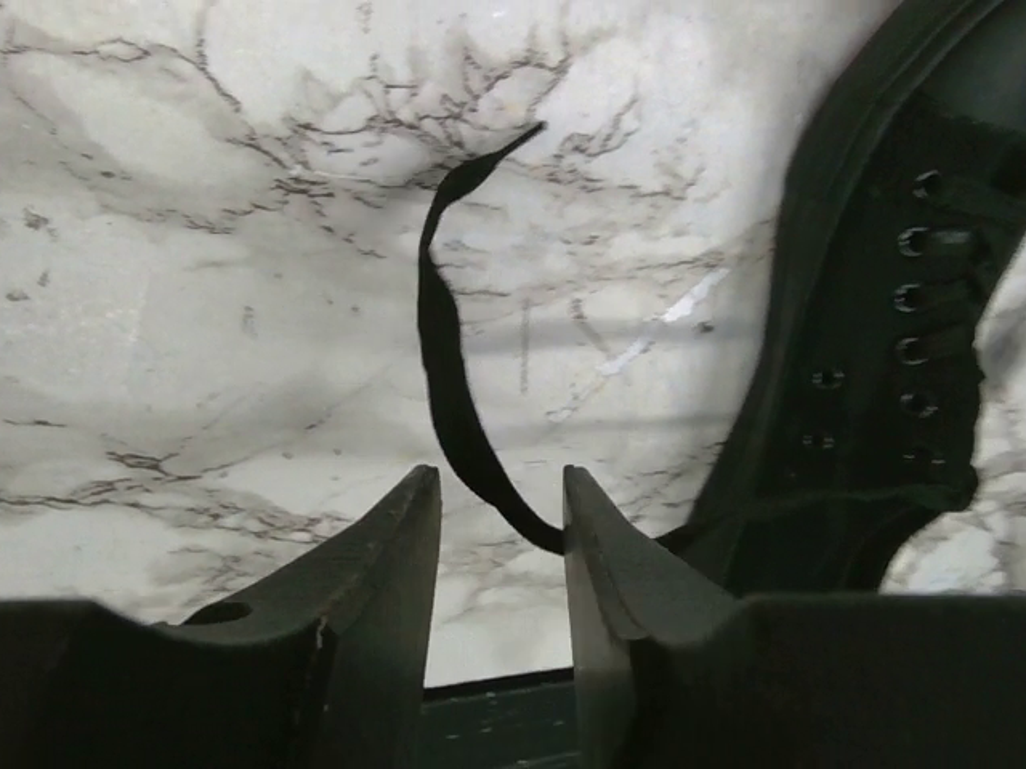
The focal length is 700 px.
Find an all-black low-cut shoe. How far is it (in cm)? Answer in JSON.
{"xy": [935, 140], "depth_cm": 19.4}
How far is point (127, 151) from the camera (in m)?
0.170
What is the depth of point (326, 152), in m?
0.185
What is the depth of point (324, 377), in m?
0.208
